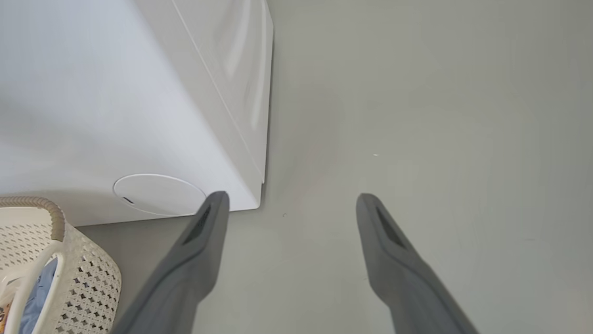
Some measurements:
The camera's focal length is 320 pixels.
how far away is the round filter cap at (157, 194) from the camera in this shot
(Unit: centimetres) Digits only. 37.4
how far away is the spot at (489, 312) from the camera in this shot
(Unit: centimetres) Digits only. 32.0
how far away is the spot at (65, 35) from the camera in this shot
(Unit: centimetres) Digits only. 19.5
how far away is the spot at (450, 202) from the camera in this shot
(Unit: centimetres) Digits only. 38.4
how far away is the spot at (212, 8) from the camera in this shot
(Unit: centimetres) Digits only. 30.7
